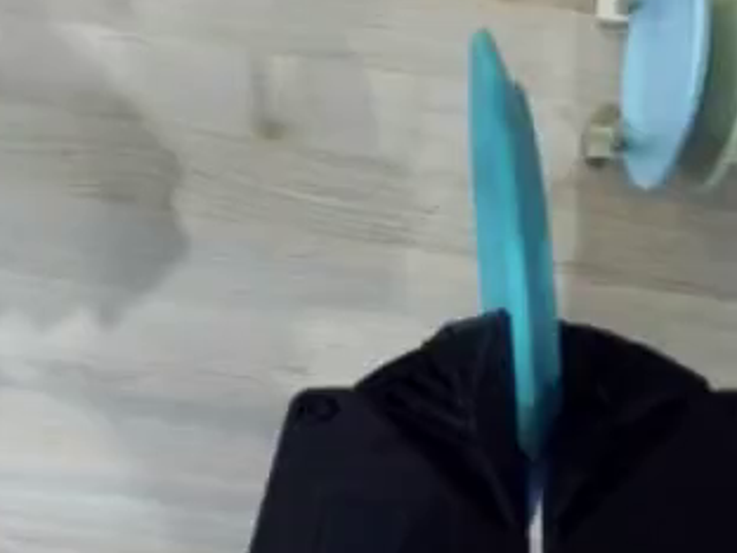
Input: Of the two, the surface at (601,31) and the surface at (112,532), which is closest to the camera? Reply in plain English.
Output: Depth-wise, of the surface at (601,31) and the surface at (112,532), the nearer is the surface at (601,31).
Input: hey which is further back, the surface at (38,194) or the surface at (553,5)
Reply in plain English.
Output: Of the surface at (38,194) and the surface at (553,5), the one with the larger depth is the surface at (38,194).
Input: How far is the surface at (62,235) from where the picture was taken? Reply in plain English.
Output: In camera coordinates, the surface at (62,235) has a depth of 50.8 cm.
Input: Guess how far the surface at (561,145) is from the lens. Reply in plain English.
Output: The surface at (561,145) sits 44.4 cm from the camera.
